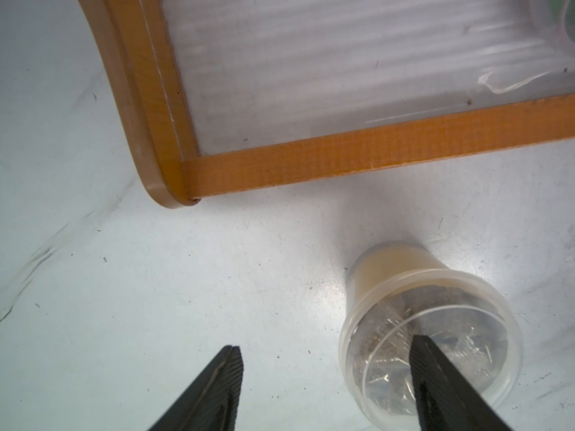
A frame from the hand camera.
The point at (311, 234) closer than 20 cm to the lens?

yes

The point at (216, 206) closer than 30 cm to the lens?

yes

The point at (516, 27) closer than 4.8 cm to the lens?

no

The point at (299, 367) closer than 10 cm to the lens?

no

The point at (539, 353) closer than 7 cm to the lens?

no

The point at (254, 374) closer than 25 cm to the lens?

yes

